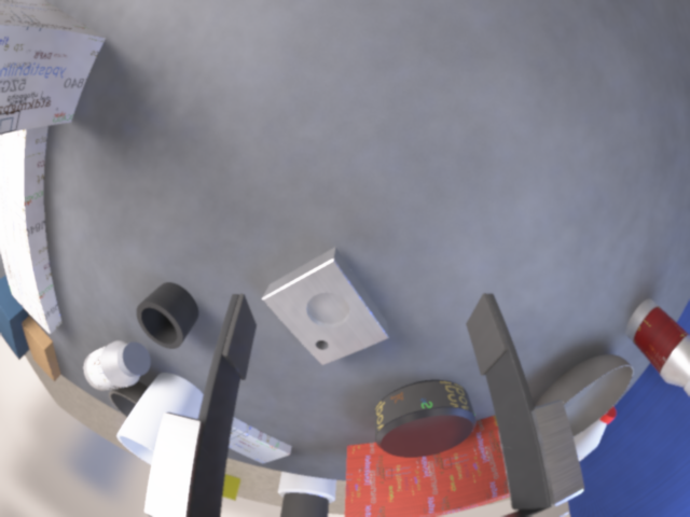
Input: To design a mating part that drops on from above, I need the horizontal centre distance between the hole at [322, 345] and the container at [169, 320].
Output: roughly 11.1cm
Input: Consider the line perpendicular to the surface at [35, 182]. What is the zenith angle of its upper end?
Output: roughly 90 deg
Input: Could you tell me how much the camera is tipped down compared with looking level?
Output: roughly 65 deg
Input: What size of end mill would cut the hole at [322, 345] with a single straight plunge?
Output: roughly 0.8cm
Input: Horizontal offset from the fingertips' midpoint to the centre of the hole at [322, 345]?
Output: roughly 5.6cm
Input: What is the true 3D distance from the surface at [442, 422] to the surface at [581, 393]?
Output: roughly 22.1cm
